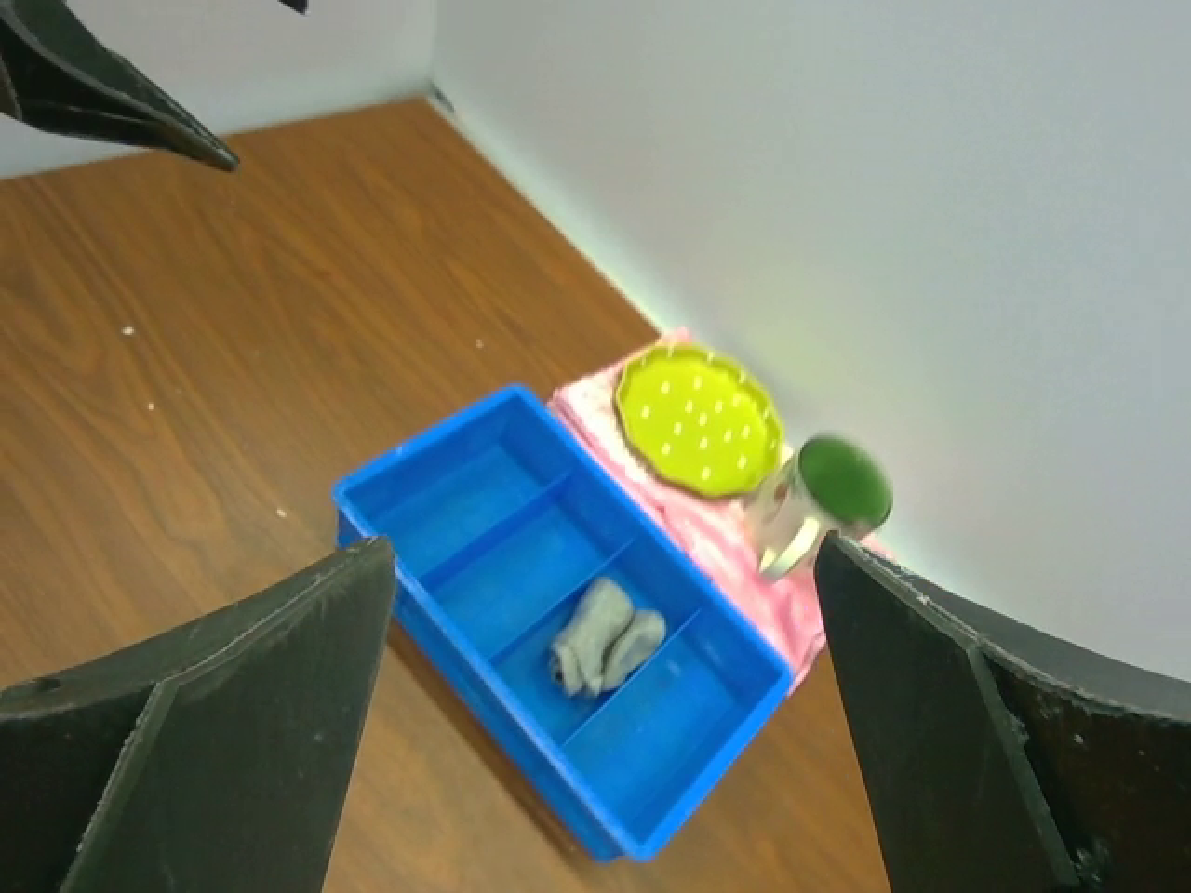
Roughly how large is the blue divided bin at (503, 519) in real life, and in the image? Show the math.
True span ~ 34.9 cm
Edges: (414, 439), (712, 786)
Span in the image = sqrt((712 - 414)**2 + (786 - 439)**2) = 457 px
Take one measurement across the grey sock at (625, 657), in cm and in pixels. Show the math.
True span ~ 7.8 cm
Edges: (601, 689), (659, 614)
Span in the image = sqrt((659 - 601)**2 + (689 - 614)**2) = 95 px
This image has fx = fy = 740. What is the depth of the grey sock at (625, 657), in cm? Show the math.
Distance = focal length * true span / span in the image = 740 * 7.8 / 95 = 60.8 cm
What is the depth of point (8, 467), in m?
0.56
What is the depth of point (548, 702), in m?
0.59
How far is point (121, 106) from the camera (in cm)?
29.2
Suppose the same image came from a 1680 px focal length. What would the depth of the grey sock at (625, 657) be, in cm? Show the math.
Distance = focal length * true span / span in the image = 1680 * 7.8 / 95 = 137.9 cm
